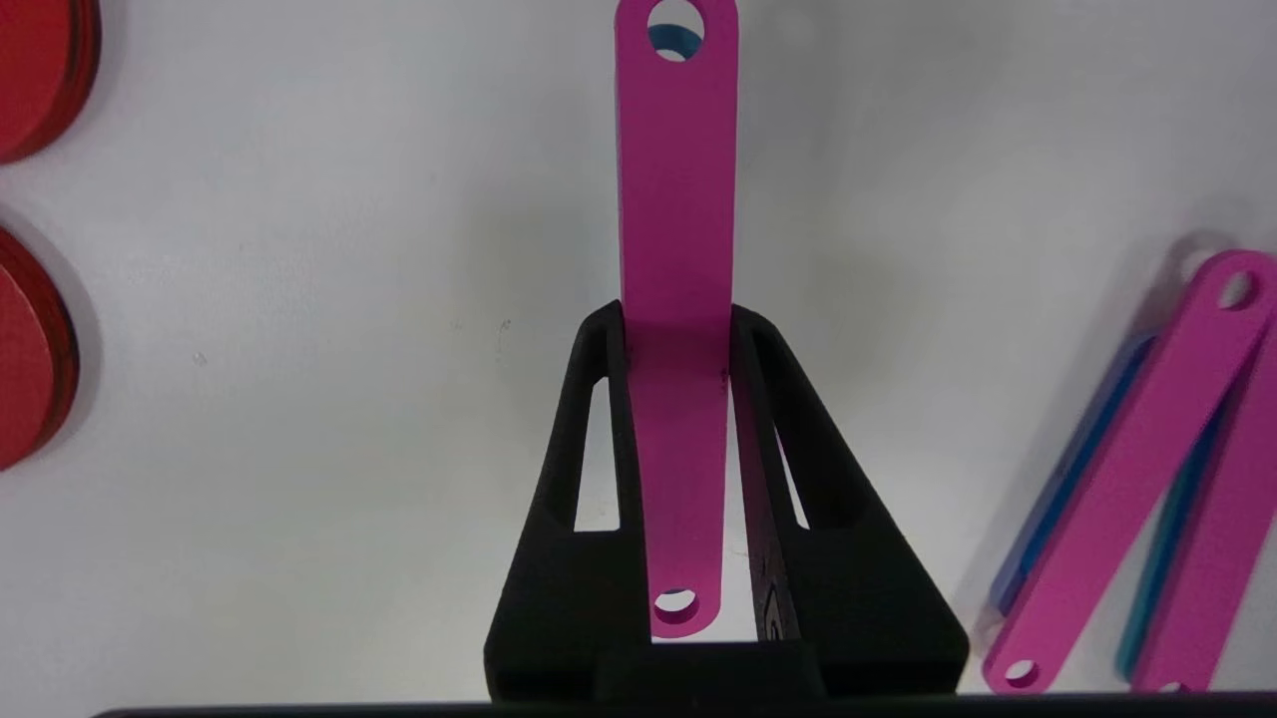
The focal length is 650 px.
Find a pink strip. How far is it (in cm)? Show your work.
Position in the image: (677, 198)
Edges: (624, 319), (730, 319)
Apparent span = 730 - 624 = 106 px
Actual span: about 2.0 cm
Depth = focal length * actual span / apparent span = 650 * 2.0 / 106 = 12.3 cm
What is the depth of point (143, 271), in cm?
14.8
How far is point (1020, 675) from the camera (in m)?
0.182
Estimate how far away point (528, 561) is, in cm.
7.7
